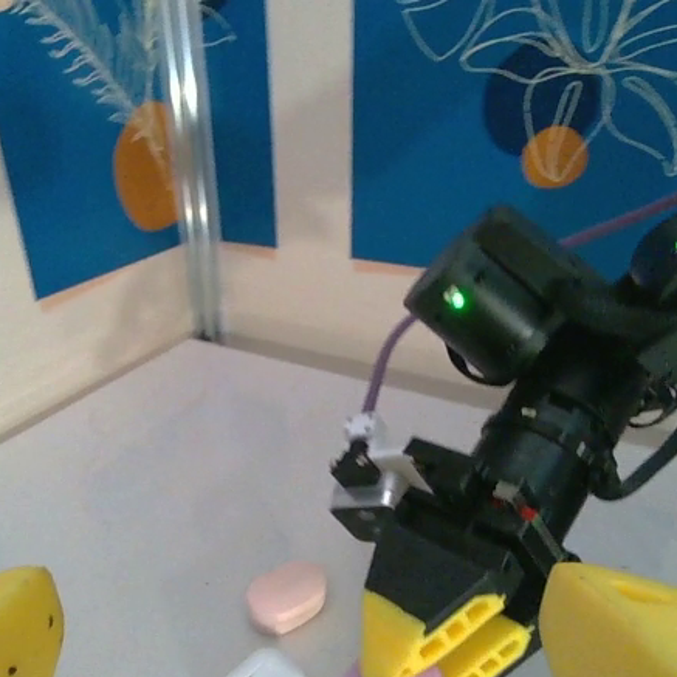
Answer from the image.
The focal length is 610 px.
Q: Does the pink case located at (287, 595) surpass 3 centimetres in width?
A: No
B: Yes
A: B
